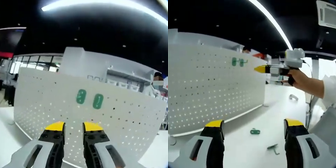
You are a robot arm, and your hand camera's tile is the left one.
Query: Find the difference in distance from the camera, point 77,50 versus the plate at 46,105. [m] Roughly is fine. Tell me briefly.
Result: 2.6m, approximately.
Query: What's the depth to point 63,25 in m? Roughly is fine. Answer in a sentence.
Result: I'd say 1.9m.
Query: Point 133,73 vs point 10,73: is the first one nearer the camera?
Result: yes
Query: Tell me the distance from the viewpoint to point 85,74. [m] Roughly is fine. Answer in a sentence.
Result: I'd estimate 2.8m.
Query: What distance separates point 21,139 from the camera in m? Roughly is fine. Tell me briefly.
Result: Somewhere near 0.2m.
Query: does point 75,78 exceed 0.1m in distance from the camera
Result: yes
